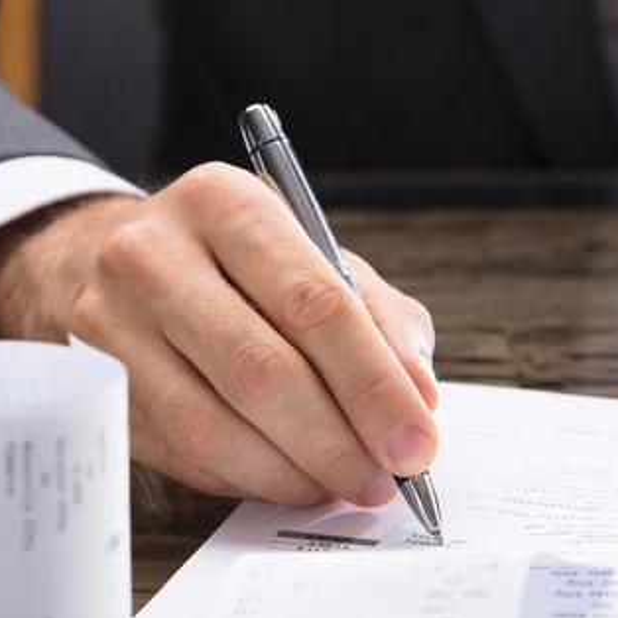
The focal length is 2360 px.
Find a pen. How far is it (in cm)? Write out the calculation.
Pixel: (321, 237)
Edges: (258, 103), (443, 540)
Apparent span = √((443 - 258)² + (540 - 103)²) = 475 px
Actual span ≈ 13.6 cm
Depth = focal length × actual span / apparent span = 2360 × 13.6 / 475 = 67.6 cm
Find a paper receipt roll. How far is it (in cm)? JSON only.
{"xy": [8, 534], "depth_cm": 49.2}
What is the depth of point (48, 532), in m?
0.495
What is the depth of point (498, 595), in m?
0.546
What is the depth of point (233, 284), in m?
0.655
